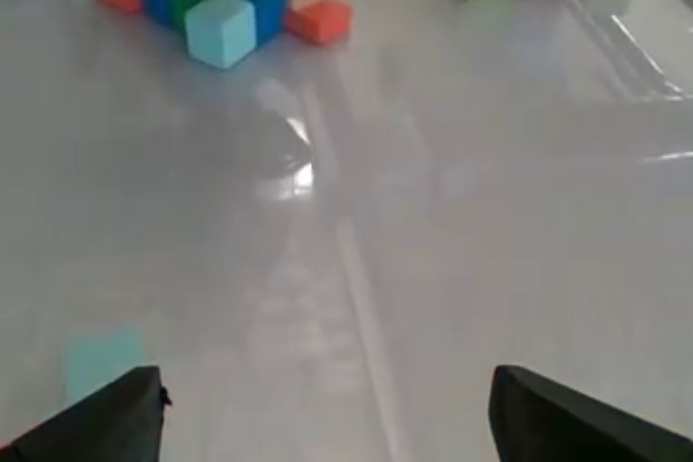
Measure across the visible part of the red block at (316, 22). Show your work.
Real size ≈ 4.1 cm
Endpoints: (285, 22), (350, 22)
Apparent size = 350 − 285 = 65 px
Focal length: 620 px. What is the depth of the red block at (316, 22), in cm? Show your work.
Distance = focal length × real size / apparent size = 620 × 4.1 / 65 = 39.1 cm
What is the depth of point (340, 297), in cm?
27.3
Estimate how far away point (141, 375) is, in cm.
9.8
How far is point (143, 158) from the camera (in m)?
0.33
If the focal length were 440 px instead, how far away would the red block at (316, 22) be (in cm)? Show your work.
Distance = focal length × real size / apparent size = 440 × 4.1 / 65 = 27.8 cm
